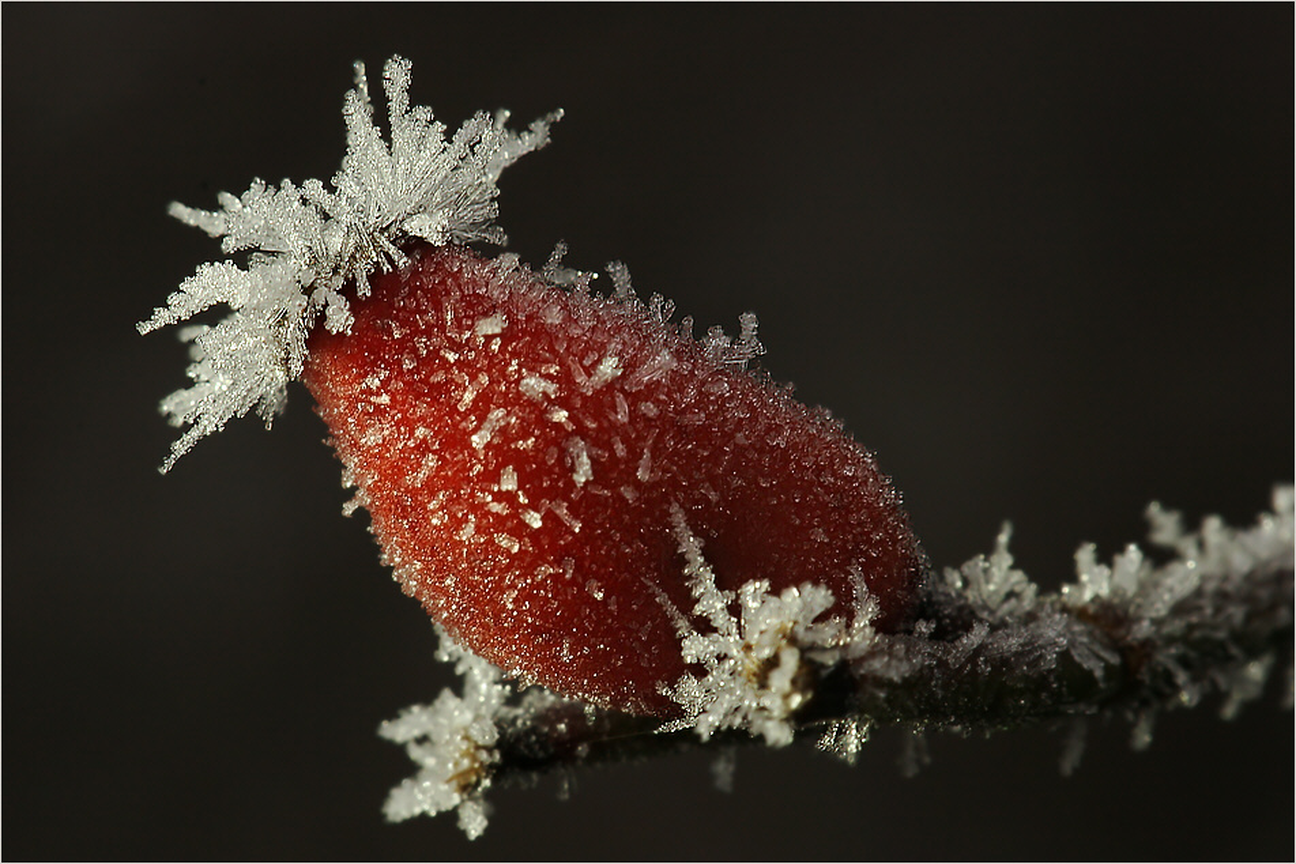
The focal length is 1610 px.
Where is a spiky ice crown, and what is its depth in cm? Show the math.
Pixel: (326, 249)
Edges: (162, 400), (558, 110)
Size in pixels = √((558 - 162)² + (400 - 110)²) = 491 px
True size ≈ 1.2 cm
Depth = focal length × true size / size in pixels = 1610 × 1.2 / 491 = 3.9 cm
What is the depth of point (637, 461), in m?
0.037
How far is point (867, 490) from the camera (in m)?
0.040
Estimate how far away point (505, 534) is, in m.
0.037
